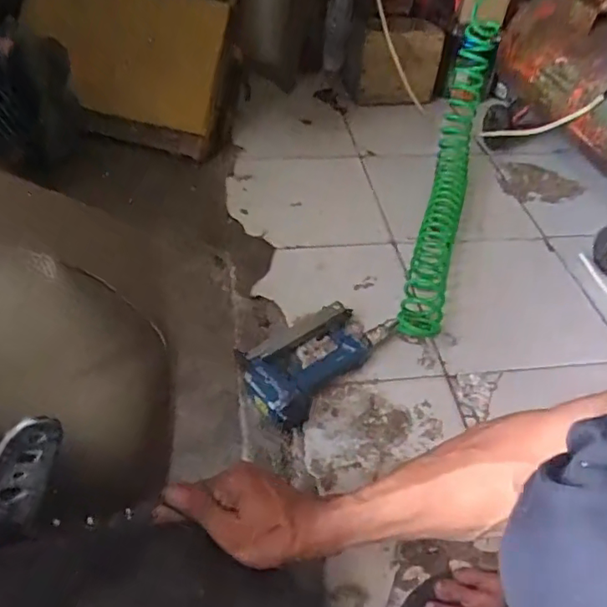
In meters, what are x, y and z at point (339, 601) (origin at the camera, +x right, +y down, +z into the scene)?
(0.037, 0.310, 0.557)

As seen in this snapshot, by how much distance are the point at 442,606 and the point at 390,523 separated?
195 millimetres

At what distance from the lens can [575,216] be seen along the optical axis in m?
1.09

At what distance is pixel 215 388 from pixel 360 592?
12.29 inches

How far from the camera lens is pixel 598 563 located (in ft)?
0.66

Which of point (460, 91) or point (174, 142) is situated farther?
point (460, 91)

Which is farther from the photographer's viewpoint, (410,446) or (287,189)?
(287,189)

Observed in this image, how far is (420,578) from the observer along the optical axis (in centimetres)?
57.6

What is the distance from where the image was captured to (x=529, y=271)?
94.4cm

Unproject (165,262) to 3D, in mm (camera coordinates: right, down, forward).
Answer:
(-222, -65, 863)

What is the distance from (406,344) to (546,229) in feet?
1.51

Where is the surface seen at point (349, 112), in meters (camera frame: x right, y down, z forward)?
(0.111, -0.464, 1.302)

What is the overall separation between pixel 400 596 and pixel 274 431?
0.24 meters

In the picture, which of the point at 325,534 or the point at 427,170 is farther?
the point at 427,170

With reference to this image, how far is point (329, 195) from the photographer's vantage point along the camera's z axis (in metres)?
1.01

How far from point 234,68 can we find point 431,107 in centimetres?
43.6

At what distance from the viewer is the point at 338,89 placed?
4.000 ft

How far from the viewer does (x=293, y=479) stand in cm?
65.7

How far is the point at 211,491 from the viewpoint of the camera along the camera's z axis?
0.43 m

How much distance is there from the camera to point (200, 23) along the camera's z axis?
97.5cm

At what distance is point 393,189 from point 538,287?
0.39 m

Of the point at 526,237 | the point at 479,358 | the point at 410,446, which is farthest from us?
the point at 526,237

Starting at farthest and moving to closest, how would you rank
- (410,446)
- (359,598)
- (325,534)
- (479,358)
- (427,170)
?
1. (427,170)
2. (479,358)
3. (410,446)
4. (359,598)
5. (325,534)
